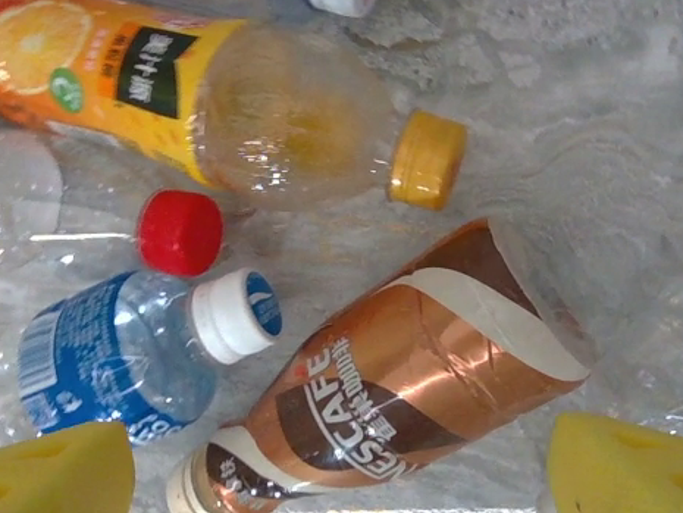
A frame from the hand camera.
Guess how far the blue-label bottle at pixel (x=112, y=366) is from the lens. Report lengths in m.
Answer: 0.193
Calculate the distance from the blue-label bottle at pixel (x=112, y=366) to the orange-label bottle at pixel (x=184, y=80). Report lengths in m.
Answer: 0.098
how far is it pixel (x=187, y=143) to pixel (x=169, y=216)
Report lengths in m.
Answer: 0.030
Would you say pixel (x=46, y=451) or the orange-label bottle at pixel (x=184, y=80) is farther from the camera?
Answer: orange-label bottle at pixel (x=184, y=80)
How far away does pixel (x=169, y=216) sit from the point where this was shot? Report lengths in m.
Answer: 0.204
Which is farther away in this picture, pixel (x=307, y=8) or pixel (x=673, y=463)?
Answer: pixel (x=307, y=8)
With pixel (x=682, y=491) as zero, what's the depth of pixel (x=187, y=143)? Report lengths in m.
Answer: 0.121
